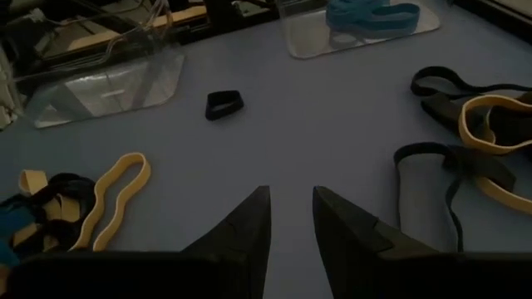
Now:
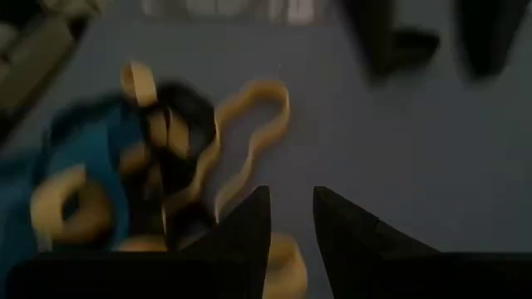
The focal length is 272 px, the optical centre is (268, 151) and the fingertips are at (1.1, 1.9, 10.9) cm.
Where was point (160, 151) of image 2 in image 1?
[51, 225]
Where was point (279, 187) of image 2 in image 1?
[147, 226]
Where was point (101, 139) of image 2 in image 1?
out of view
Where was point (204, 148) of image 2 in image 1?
[89, 212]
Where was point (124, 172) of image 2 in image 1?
[16, 246]
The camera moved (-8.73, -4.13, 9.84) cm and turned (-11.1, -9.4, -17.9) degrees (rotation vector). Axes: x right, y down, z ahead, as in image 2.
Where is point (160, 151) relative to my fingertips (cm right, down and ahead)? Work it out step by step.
Match in image 1: (51, 225)
Lens distortion: small
Without the rotation = (51, 225) rotated by (11.1, 9.4, 17.9) degrees = (114, 111)
Shift in x = 114 - 160 = -46 px
Pixels from centre = 114 - 268 = -154 px
Depth = (focal length * move right - pixels from centre * move ahead) / shift = (272 * (-8.73) - (-154) * 9.84) / (-46) = (-2374.56 - (-1515.36)) / (-46) = -859.2 / (-46) = 18.7 cm
Right of the camera = (x - centre x) * depth / focal length = (160 - 268) * 18.7 / 272 = -7.4 cm
Down from the camera = (y - centre y) * depth / focal length = (151 - 151) * 18.7 / 272 = 0.0 cm
Offset = (right, down, depth) - fingertips = (-7.4, 0.0, 18.7) - (1.1, 1.9, 10.9) = (-8.5, -1.9, 7.8) cm
Is that point where the fingertips would close? no
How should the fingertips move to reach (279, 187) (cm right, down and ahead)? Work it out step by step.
Match in image 1: (147, 226)
Lens distortion: small
Without the rotation = (147, 226) rotated by (11.1, 9.4, 17.9) degrees = (191, 139)
Shift in x = 191 - 279 = -88 px
Pixels from centre = 191 - 268 = -77 px
Depth = (focal length * move right - pixels from centre * move ahead) / shift = (272 * (-8.73) - (-77) * 9.84) / (-88) = (-2374.56 - (-757.68)) / (-88) = -1616.88 / (-88) = 18.4 cm
Right of the camera = (x - centre x) * depth / focal length = (279 - 268) * 18.4 / 272 = 0.7 cm
Down from the camera = (y - centre y) * depth / focal length = (187 - 151) * 18.4 / 272 = 2.4 cm
Offset = (right, down, depth) - fingertips = (0.7, 2.4, 18.4) - (1.1, 1.9, 10.9) = (-0.4, 0.5, 7.5) cm
Is that point where the fingertips would close? no
